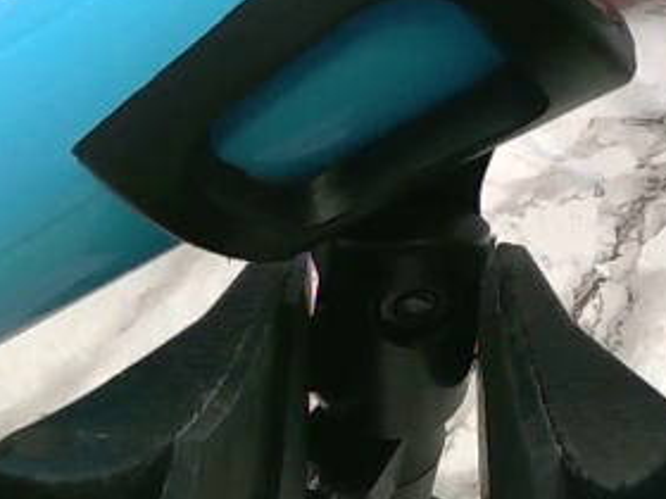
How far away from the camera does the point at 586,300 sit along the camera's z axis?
1.157 feet

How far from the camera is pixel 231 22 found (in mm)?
88

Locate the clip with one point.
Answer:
[365, 79]

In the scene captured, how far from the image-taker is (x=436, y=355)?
0.129 meters

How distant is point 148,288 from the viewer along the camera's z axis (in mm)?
351

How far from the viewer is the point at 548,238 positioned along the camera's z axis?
37.2 centimetres

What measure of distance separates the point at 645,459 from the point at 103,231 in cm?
6.3

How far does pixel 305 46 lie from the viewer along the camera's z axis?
0.087 m

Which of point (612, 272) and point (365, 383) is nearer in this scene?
point (365, 383)

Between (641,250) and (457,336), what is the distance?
0.265 meters

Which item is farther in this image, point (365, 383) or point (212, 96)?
point (365, 383)

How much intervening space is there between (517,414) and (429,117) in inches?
1.23

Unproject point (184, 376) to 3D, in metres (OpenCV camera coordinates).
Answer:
(-0.014, 0.012, 0.093)

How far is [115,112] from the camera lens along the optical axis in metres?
0.095

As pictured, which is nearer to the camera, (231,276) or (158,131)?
(158,131)

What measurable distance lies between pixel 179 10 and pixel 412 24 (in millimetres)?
23

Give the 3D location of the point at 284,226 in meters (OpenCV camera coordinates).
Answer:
(-0.005, -0.003, 0.102)

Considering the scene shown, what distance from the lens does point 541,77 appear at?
9.0 cm
